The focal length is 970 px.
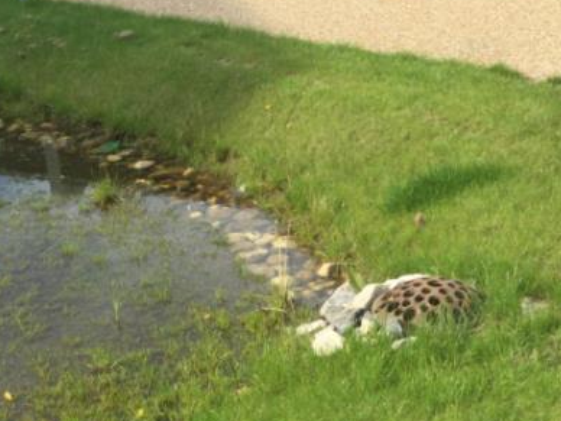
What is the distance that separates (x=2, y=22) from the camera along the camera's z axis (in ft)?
29.5

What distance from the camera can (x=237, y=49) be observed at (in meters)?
7.49

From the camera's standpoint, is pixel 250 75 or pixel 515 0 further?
pixel 515 0

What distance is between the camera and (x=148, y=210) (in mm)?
5692

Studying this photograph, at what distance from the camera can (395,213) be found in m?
5.01

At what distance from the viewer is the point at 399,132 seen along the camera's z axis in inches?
227

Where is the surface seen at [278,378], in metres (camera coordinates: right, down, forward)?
(-0.01, 0.64, 3.71)

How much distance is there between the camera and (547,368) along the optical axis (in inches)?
137

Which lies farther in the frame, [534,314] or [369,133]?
[369,133]

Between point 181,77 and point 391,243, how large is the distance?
2903 mm

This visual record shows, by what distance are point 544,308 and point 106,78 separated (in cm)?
451

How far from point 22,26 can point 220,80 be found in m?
2.69

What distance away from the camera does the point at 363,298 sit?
4.09 m

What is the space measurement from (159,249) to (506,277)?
6.23 ft

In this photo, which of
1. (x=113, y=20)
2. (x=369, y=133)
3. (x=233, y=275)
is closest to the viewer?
(x=233, y=275)

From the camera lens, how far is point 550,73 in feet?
22.1

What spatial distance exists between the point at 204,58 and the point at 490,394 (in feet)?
15.0

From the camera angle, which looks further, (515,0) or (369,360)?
(515,0)

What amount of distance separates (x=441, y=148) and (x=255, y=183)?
3.73 feet

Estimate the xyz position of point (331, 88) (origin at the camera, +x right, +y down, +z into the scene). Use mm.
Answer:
(339, -805, 6498)

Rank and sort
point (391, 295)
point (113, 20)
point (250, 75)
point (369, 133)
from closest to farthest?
point (391, 295) < point (369, 133) < point (250, 75) < point (113, 20)

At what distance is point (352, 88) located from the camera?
6454 mm

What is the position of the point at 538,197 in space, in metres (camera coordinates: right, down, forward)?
(1.23, -0.06, 4.74)
